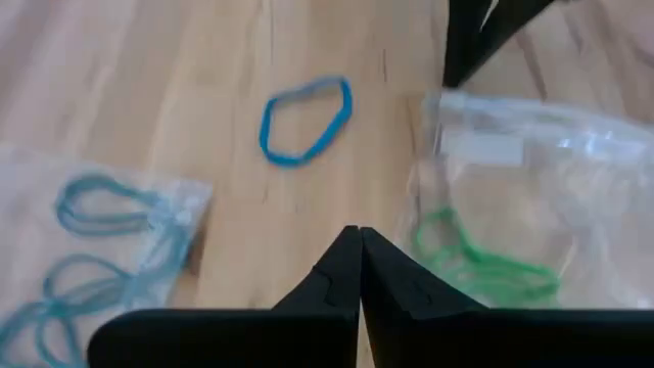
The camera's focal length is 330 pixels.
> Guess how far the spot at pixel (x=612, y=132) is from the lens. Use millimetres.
about 199 mm
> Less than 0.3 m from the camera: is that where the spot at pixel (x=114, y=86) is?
yes
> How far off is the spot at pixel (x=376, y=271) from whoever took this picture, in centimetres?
about 7.5 cm
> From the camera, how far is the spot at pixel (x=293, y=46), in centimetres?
about 23.2 cm
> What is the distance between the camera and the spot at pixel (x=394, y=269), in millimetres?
about 73 mm
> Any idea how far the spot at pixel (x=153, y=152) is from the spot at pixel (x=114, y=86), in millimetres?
about 65 mm
